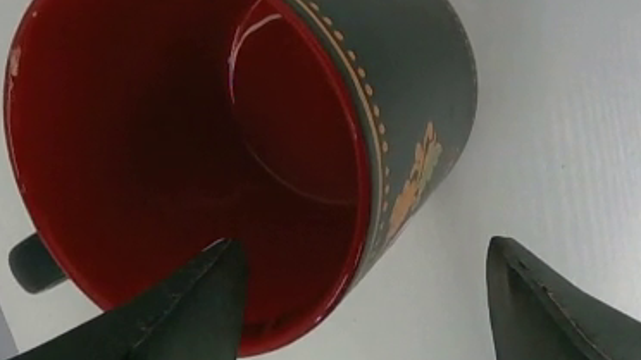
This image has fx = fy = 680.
whats the distance to the handle from the gripper fingers
1. 176 mm
2. 115 mm
3. 75 mm
2. 115 mm
Compared with the jaws, is the cup on the left or the right?
1. right
2. left
2. left
How much distance separates the camera from the cup?
1. 131 mm
2. 260 mm
2. 260 mm
